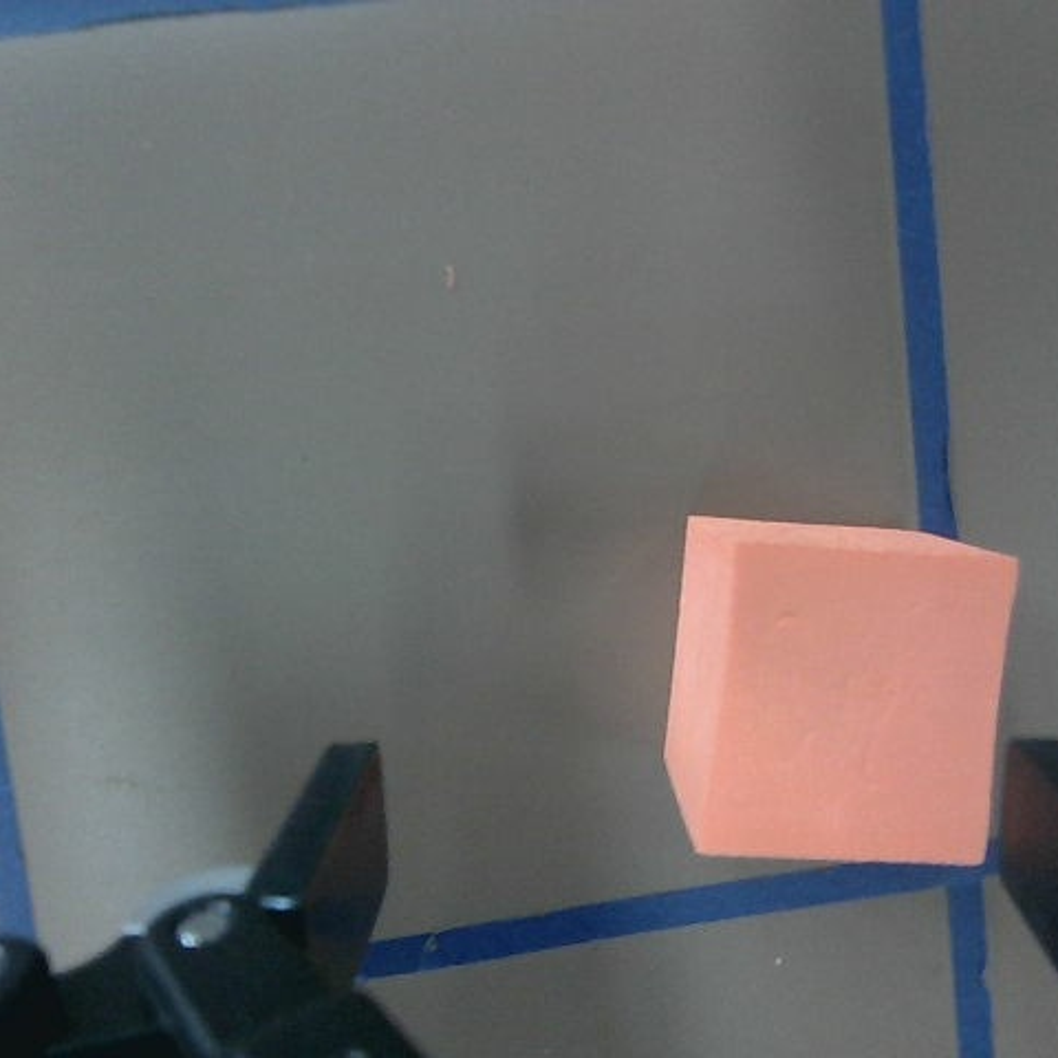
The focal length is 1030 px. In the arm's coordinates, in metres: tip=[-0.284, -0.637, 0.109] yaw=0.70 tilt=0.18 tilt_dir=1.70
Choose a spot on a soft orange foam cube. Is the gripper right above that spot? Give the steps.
Soft orange foam cube: at (840, 649)
Where the gripper would land: (631, 655)
Gap right in the image ≈ 0.036 m
Gap up in the image ≈ 0.012 m
Image right, in the arm's axes = (cos(yaw), sin(yaw)) = (cos(0.70), sin(0.70)) = (0.765, 0.644)
Image up, in the arm's axes = (-sin(yaw), cos(yaw)) = (-0.644, 0.765)
Move = gap right · image right + gap up · image up = 0.036 · (0.765, 0.644) + 0.012 · (-0.644, 0.765) = (0.020, 0.032) m
New position = tip + move = (-0.284, -0.637) + (0.020, 0.032) = (-0.264, -0.605) m
Distance to move = √(0.020² + 0.032²) = 0.038 m
Lined up (within 0.02 m)? 0.038 ≥ 0.02, so no
